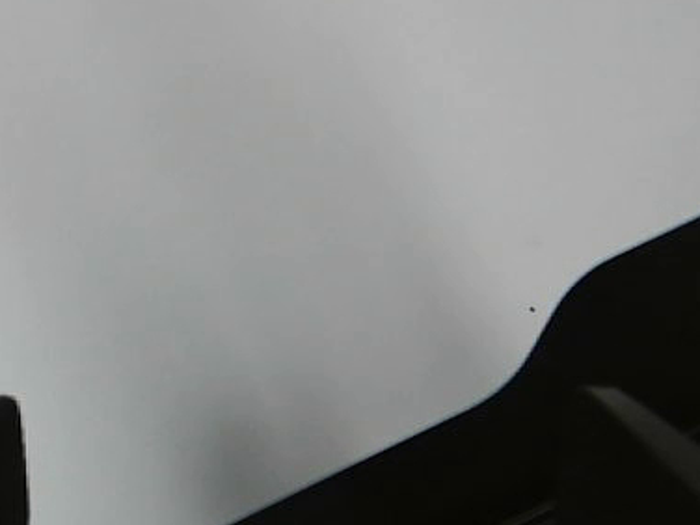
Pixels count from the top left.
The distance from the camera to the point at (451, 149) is 32.2cm.
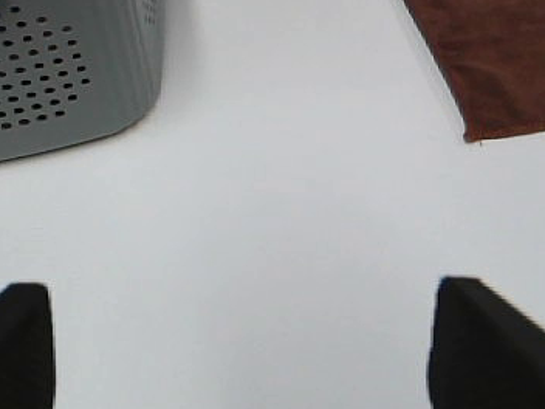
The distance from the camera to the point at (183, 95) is 49.1cm.
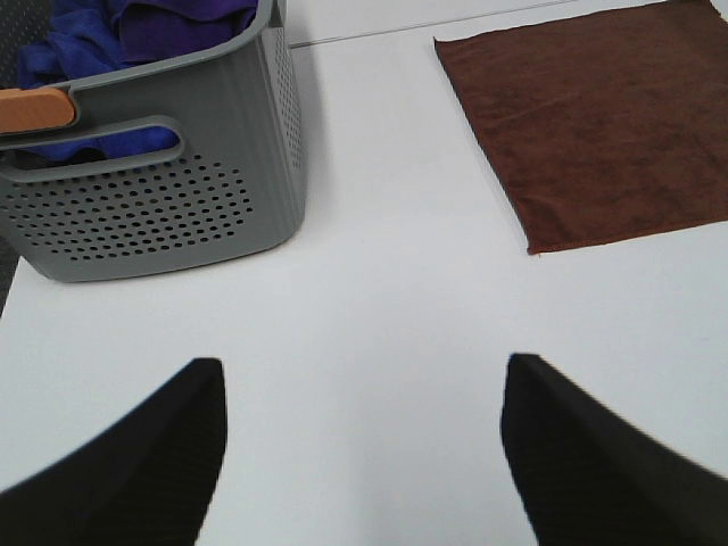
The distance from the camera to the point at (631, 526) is 7.0cm.
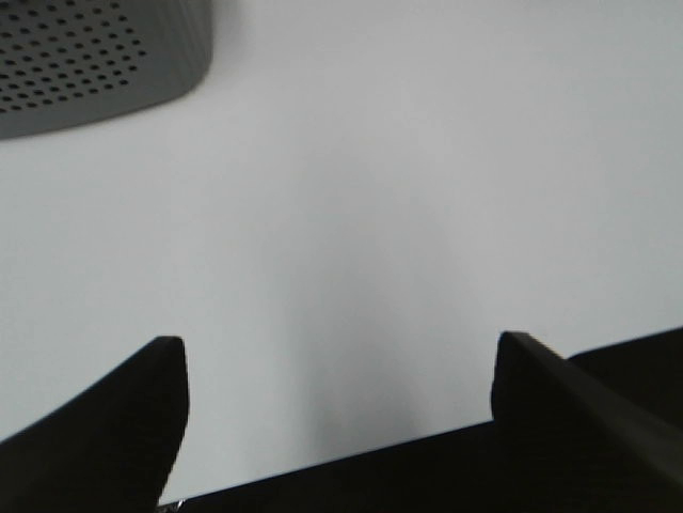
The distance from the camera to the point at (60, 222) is 36.4cm.
